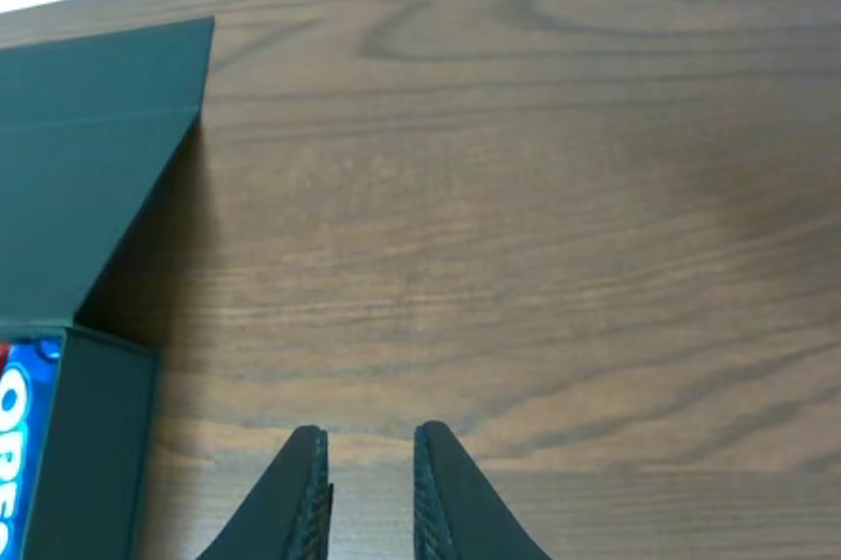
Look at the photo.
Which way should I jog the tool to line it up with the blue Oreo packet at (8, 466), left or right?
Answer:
left
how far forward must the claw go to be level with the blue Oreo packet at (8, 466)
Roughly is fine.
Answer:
0.14 metres
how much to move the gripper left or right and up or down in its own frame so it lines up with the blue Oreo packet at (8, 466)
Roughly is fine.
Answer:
left 0.17 metres, down 0.14 metres
